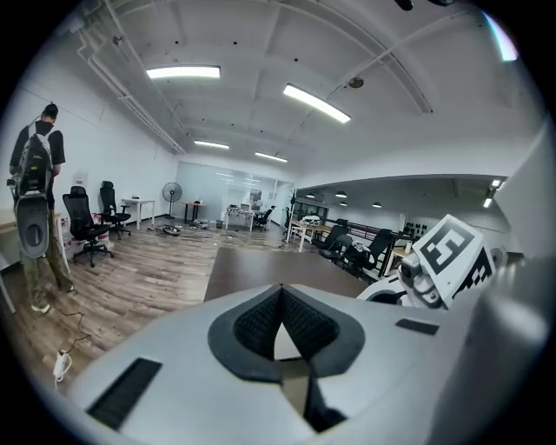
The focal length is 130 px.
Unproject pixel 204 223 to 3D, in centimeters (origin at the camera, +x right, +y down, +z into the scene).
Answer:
(-247.7, 7.5, 406.2)

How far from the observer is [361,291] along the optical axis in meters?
0.56

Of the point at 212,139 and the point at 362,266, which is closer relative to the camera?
the point at 362,266

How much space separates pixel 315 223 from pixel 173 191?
503.6 cm

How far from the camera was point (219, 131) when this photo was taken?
3.79 meters

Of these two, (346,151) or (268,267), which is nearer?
(268,267)

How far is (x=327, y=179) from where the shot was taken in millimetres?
3825

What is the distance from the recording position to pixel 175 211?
429.4 centimetres

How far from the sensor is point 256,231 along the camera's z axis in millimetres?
4761

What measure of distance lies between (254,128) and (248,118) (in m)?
0.52

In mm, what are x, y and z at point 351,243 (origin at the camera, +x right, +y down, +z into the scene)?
(1297, 395, 2127)

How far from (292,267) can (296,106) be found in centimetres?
348.4

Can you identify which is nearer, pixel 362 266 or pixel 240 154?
pixel 362 266

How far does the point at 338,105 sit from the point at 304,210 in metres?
4.35

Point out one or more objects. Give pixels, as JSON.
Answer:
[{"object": "person", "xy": [57, 149]}]

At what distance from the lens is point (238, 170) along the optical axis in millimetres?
4833

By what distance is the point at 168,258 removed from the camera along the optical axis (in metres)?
1.68

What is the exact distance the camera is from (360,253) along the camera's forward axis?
2.04m
